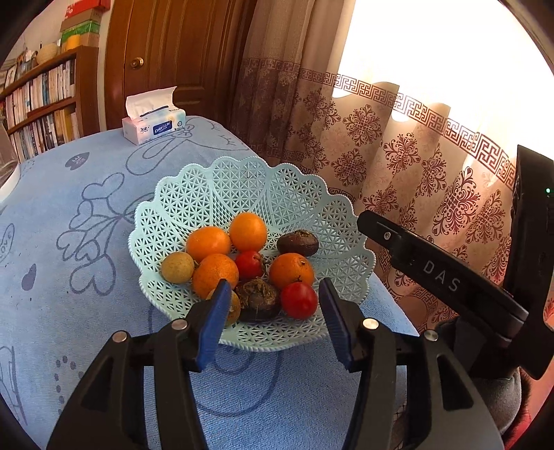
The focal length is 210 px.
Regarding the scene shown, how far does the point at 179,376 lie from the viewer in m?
0.05

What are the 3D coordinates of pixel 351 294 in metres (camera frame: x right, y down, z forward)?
(0.061, 0.052, 0.155)

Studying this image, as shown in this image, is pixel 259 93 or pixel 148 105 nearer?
pixel 148 105

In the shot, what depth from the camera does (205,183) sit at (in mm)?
235

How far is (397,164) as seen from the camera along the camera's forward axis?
45.4 cm

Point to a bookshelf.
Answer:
(38, 99)

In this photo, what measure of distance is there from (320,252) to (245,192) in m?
0.12

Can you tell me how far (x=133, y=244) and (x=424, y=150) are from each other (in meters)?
0.62

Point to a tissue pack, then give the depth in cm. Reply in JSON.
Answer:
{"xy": [154, 121], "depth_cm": 34.6}

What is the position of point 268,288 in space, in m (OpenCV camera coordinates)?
(-0.004, 0.046, 0.160)

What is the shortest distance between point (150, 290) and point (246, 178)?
0.18 m

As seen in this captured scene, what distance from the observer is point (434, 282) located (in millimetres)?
75

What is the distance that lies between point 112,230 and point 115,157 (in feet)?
0.65

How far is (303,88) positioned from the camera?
761 millimetres

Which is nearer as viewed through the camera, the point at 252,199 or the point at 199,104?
the point at 252,199

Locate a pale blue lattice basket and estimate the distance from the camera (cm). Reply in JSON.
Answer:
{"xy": [242, 194], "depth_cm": 25.8}

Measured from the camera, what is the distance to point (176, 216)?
7.99 inches

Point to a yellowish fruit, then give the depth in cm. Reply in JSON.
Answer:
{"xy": [177, 267], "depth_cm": 14.6}

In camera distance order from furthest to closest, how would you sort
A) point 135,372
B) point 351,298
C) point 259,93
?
point 259,93, point 351,298, point 135,372

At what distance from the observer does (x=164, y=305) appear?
4.65 inches

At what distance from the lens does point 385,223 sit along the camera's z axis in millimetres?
136

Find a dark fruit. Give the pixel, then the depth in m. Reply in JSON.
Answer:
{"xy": [260, 298], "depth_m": 0.152}
